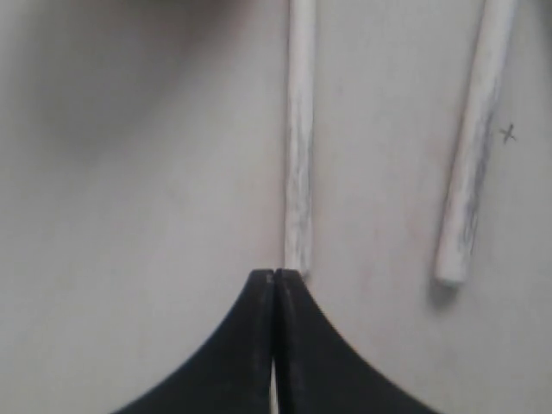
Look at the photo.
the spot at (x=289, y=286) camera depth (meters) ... 0.103
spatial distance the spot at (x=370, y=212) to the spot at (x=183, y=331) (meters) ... 0.120
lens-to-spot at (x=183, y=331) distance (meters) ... 0.233
